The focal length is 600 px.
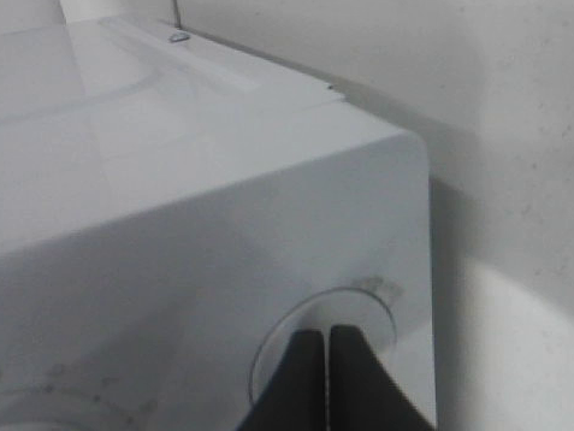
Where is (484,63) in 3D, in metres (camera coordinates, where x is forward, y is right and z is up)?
(0.117, 0.039, 0.030)

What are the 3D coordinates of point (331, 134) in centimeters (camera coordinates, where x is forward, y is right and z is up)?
(12.4, 0.9, 1.7)

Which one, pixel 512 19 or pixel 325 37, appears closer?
pixel 512 19

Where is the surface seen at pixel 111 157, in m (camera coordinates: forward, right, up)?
(0.124, -0.036, 0.012)

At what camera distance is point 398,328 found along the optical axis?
0.418ft

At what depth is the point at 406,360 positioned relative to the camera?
131 millimetres

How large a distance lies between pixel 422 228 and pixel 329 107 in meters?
0.04

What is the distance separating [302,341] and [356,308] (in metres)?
0.02

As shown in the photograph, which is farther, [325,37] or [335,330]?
[325,37]

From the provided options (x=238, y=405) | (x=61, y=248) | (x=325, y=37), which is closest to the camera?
(x=61, y=248)

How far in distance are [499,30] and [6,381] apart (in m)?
0.10

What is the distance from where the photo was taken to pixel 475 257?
13.3 centimetres

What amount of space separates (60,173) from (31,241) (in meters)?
0.03

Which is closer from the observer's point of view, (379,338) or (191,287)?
(191,287)

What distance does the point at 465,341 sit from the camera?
0.14 metres

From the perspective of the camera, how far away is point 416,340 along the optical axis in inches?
5.14

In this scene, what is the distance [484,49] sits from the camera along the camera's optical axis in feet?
0.38

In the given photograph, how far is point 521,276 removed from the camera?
0.395 feet

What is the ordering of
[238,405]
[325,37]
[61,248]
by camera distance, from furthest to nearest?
[325,37] → [238,405] → [61,248]

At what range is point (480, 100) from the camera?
12.1 centimetres

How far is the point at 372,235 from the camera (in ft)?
0.39

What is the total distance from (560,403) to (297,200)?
0.07 metres
